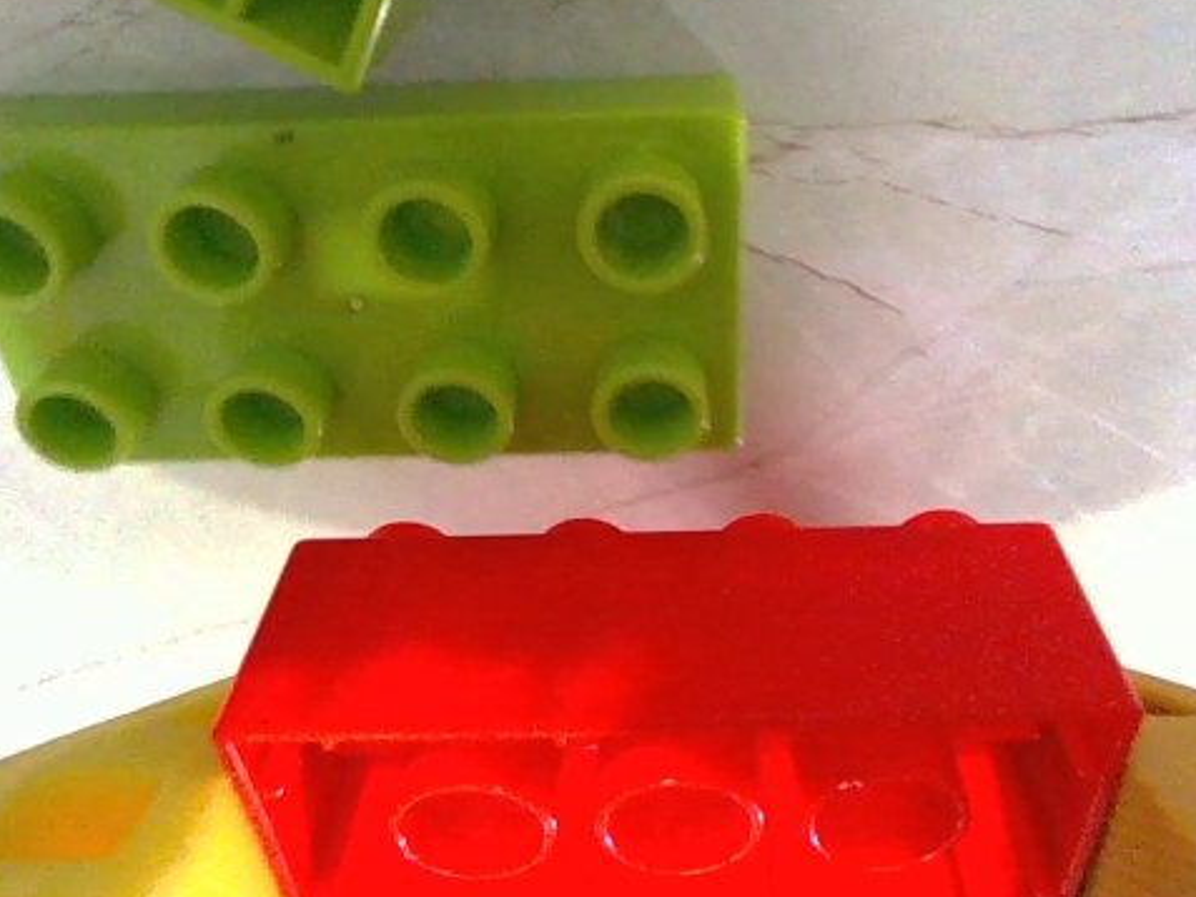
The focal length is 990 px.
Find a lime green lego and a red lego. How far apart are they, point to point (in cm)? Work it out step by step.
Lime green lego: at (442, 269), depth: about 7.5 cm
Red lego: at (760, 730), depth: about 6.9 cm
Difference across the image: about 4.0 cm
Depth difference = 7.5 - 6.9 = 0.6 cm
Total distance = sqrt(difference across the image^2 + depth difference^2) = sqrt(4.0^2 + 0.6^2) = 4.0 cm
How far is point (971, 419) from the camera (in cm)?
9.8
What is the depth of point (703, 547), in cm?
8.2
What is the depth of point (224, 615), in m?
0.113
